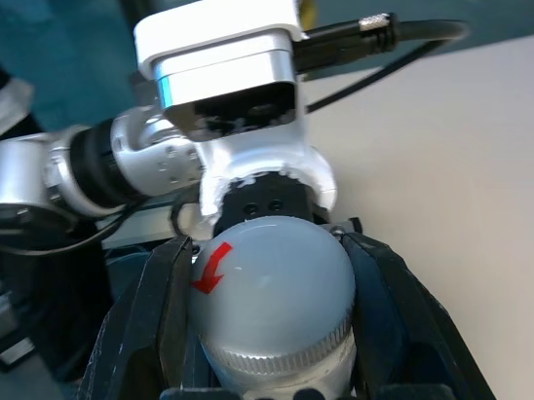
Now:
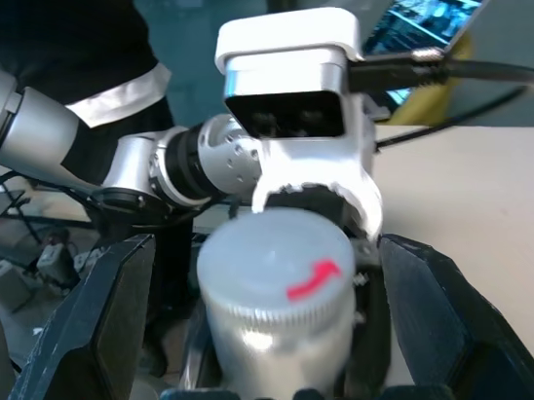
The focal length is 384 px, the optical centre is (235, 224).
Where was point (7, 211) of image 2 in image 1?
out of view
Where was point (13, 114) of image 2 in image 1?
out of view
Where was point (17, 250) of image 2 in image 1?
out of view
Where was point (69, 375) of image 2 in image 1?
on the gripper
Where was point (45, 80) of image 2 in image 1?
out of view
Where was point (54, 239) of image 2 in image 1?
out of view
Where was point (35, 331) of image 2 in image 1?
out of view
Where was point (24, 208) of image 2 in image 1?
out of view
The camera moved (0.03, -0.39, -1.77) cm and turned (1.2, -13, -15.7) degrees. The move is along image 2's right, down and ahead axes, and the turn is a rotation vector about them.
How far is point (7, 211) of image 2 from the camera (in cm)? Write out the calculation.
Same point in image 1: out of view, so can't triangulate
Depth ≈ 187.5 cm
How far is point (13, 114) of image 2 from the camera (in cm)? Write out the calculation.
Same point in image 1: out of view, so can't triangulate
Depth ≈ 29.1 cm
